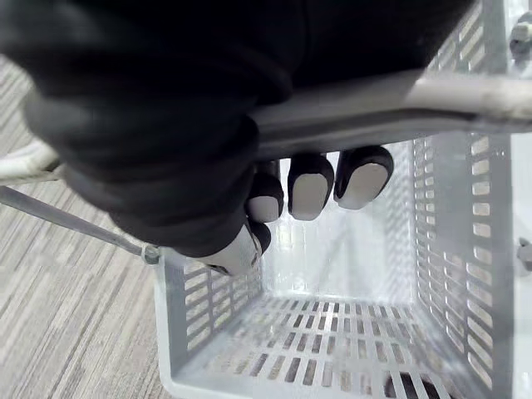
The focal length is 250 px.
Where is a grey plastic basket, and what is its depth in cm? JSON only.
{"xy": [376, 298], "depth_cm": 34.0}
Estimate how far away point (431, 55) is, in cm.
6.2
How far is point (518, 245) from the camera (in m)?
0.130
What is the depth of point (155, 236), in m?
0.070
